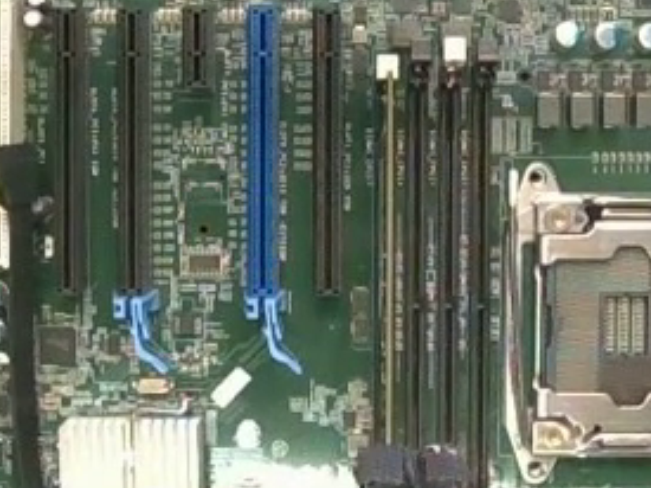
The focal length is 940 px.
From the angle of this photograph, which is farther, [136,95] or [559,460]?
[559,460]

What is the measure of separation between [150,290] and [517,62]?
0.456 ft

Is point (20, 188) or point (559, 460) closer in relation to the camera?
point (20, 188)

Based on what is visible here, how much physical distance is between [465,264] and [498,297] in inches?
0.60

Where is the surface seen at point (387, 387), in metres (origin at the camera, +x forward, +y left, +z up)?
(0.305, -0.020, -0.045)

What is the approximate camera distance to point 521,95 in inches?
11.70

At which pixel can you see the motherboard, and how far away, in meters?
(304, 361), 0.308 meters

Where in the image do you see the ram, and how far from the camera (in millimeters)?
(389, 264), 302 millimeters

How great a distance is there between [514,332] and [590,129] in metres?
0.070

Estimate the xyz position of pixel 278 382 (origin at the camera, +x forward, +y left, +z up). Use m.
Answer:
(0.309, 0.015, -0.044)

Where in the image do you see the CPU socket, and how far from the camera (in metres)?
[626,313], 0.302 metres

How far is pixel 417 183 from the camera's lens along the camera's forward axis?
0.967 feet

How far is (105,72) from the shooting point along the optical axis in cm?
29.9

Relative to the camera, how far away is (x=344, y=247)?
0.304 m

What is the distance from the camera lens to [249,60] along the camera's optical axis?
28.7 cm

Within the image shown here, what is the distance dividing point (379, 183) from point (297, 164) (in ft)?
0.090

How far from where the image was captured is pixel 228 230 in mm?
304

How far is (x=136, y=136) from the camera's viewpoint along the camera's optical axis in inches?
11.46

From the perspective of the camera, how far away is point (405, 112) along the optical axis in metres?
0.296
